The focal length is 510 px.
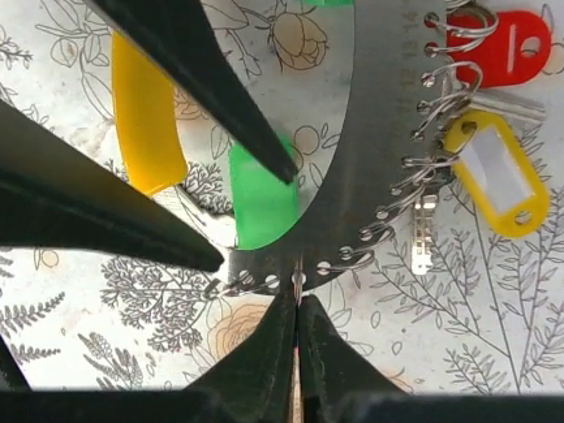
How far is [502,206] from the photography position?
17.2cm

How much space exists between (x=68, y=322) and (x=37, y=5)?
0.119 metres

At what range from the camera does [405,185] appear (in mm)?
144

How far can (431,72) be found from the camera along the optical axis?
0.138 m

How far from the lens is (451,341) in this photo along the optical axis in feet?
0.636

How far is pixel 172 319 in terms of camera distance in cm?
20.4

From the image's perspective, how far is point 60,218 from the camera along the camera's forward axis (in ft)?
0.281

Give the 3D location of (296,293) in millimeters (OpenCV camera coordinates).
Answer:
(4, 23, 142)

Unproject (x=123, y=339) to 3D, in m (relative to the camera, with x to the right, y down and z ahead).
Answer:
(-0.066, 0.053, 0.210)

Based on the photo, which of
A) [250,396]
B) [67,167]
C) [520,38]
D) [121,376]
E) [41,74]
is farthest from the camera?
[121,376]

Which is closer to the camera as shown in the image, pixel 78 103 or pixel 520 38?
pixel 520 38

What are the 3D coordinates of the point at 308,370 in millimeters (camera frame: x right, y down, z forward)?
(5, 28, 87)

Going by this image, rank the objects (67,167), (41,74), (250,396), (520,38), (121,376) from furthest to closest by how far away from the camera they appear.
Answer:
(121,376)
(41,74)
(520,38)
(67,167)
(250,396)

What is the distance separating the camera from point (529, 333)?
18.9 cm

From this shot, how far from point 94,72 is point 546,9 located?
5.75 inches

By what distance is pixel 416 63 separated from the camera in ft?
0.454

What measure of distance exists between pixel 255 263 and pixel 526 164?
0.313 feet

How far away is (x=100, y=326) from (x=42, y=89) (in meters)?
0.094

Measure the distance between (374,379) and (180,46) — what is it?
0.203 feet

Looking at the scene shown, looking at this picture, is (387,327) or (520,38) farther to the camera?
(387,327)

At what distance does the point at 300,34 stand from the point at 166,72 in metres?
0.091

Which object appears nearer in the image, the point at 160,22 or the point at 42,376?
the point at 160,22

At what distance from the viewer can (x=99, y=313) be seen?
207 mm
